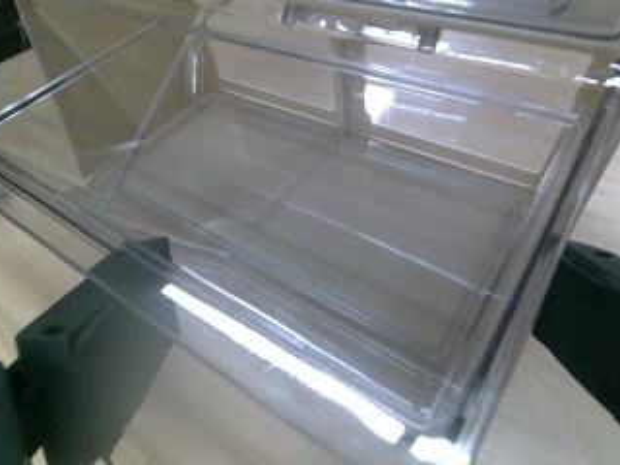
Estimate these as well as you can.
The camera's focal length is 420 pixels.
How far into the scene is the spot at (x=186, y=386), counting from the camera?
18.6 cm

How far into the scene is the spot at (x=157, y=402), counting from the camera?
18.3 cm

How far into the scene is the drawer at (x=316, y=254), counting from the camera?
21.7 cm

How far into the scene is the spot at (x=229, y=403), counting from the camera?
17.9 cm

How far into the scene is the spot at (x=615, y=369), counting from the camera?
7.4 cm

